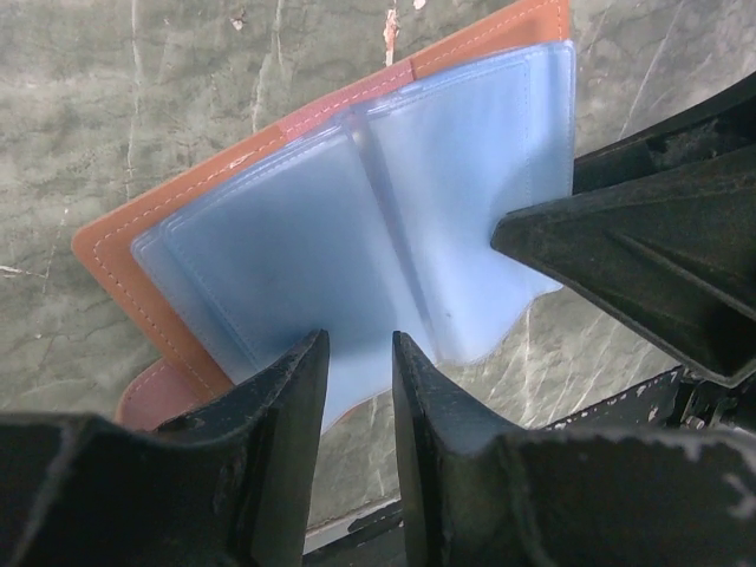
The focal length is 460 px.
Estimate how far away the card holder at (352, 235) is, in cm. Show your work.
Actual span ≈ 13.5 cm
Edge pixels: (209, 352), (572, 142)
Apparent span = √((572 - 209)² + (352 - 142)²) = 419 px
Distance = focal length × actual span / apparent span = 460 × 13.5 / 419 = 14.8 cm
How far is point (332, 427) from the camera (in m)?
0.177
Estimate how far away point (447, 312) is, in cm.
16.4
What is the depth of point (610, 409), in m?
0.294
